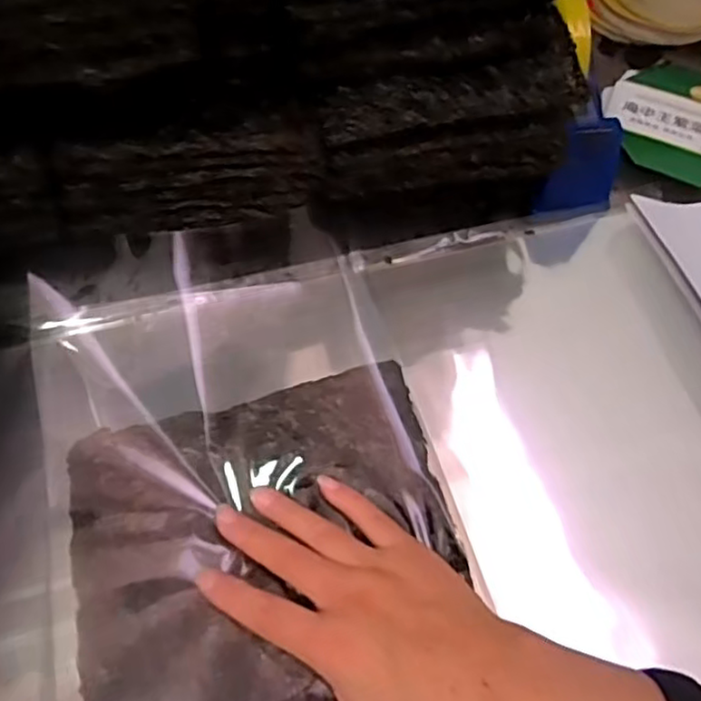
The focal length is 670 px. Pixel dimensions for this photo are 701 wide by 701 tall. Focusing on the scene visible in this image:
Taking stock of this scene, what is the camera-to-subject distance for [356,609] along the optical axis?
0.33 m

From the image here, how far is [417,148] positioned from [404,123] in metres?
0.02

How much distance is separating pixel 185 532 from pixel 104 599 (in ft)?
0.16

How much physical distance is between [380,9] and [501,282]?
0.34 m

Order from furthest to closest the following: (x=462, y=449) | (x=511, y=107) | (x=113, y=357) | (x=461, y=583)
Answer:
(x=462, y=449), (x=113, y=357), (x=511, y=107), (x=461, y=583)

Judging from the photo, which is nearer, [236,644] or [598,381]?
[236,644]

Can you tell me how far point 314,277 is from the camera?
0.57 metres

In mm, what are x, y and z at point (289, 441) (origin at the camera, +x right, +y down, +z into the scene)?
(-35, 51, 393)

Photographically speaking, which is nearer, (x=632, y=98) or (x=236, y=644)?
(x=236, y=644)

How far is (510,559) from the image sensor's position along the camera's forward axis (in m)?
0.63

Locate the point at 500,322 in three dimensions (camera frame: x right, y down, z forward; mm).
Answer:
(151, -30, 674)

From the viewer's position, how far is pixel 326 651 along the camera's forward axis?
0.33 m

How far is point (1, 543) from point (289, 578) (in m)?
0.30

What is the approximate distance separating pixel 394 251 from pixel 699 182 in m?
0.28

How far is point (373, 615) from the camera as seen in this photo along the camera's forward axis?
331mm

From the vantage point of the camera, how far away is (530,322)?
0.65 meters

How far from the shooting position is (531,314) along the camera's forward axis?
644 mm

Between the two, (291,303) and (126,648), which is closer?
(126,648)

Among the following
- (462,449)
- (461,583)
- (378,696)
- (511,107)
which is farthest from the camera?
(462,449)

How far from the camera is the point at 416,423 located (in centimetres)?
40.2

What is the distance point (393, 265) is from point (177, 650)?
0.33 metres

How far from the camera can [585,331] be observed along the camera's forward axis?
0.61m

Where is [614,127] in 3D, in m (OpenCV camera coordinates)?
(0.206, -0.175, 0.507)
